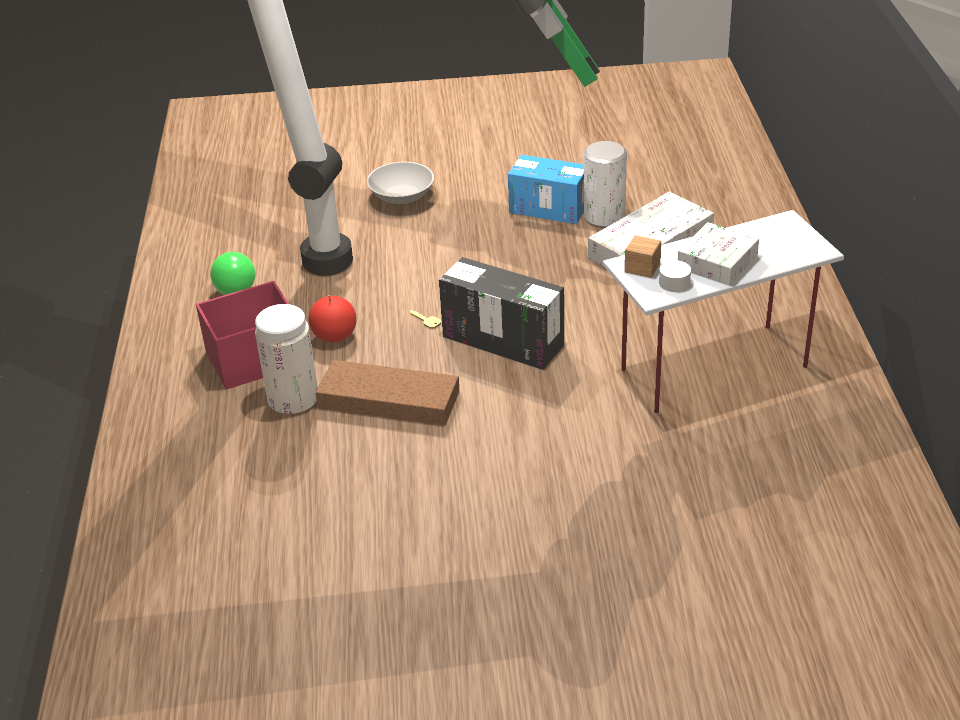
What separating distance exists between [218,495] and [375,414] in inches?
9.37

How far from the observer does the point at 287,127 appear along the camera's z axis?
197.2cm

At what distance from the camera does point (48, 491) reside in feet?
8.664

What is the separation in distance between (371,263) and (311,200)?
148 millimetres

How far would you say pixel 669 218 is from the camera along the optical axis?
211.6 cm

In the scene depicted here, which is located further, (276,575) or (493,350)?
(493,350)

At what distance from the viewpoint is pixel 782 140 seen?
228.2 cm

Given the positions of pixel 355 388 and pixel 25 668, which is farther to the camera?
pixel 25 668

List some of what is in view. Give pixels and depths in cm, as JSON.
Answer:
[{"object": "box", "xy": [388, 392], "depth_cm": 183.1}]

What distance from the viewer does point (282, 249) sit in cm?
216.4

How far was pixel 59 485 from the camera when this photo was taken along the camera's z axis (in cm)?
265.3

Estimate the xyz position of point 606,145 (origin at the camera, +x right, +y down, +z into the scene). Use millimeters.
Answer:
(196, -333, 2132)

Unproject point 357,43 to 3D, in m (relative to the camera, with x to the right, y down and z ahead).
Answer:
(-0.368, -0.950, 4.121)

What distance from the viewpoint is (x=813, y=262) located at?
5.762 ft

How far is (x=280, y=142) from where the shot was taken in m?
2.432

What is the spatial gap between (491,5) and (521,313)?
264.9 centimetres

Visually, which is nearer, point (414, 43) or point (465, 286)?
point (465, 286)

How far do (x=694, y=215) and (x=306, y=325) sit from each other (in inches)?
26.32
